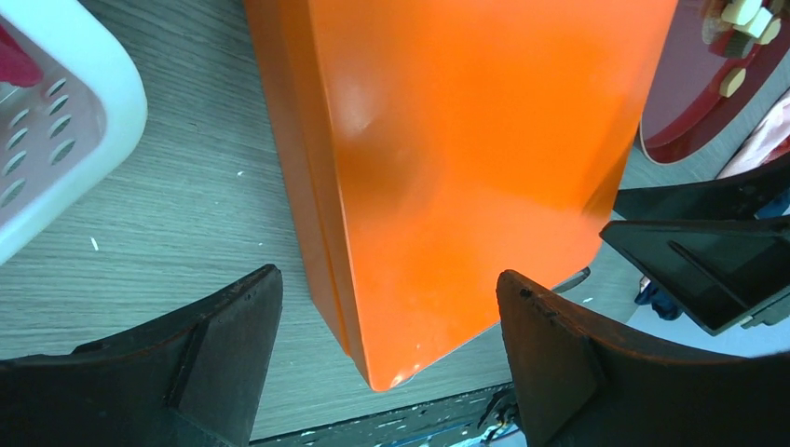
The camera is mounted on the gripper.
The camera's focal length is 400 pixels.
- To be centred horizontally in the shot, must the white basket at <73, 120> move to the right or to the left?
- right
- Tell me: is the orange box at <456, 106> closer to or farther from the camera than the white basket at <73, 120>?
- farther
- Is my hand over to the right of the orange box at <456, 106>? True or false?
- false
